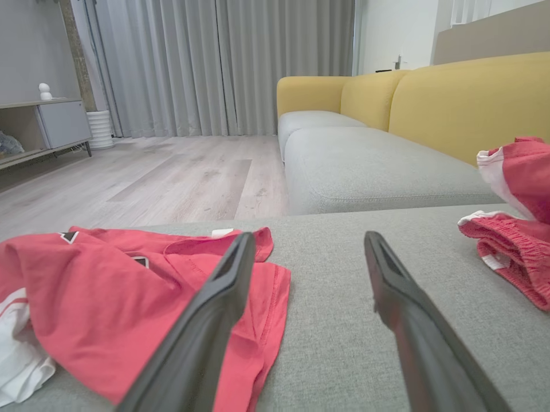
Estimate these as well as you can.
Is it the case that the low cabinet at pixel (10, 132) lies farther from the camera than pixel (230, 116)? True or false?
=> false
